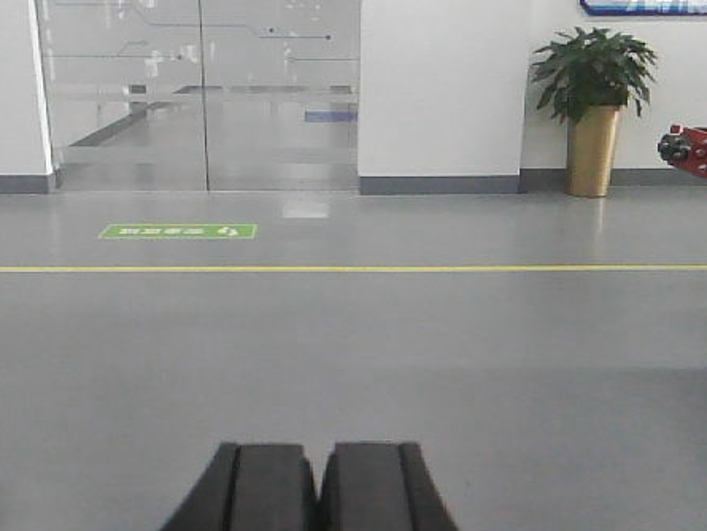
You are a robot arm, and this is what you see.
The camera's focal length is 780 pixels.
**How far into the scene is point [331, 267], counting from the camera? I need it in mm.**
around 3231 mm

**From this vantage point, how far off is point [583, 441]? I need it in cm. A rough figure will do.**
around 198 cm

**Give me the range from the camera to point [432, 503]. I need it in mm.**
around 113 mm

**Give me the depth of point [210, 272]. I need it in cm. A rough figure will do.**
around 316 cm

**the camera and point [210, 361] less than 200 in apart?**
yes

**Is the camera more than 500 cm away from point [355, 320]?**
no

